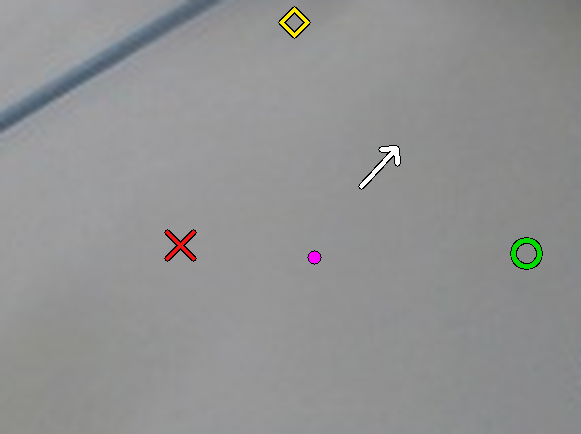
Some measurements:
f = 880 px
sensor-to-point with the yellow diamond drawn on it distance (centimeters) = 36.0
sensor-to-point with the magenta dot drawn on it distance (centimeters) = 29.5
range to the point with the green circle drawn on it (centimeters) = 31.6
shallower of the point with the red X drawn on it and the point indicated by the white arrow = point with the red X drawn on it
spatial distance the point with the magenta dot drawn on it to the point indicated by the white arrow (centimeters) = 6.1
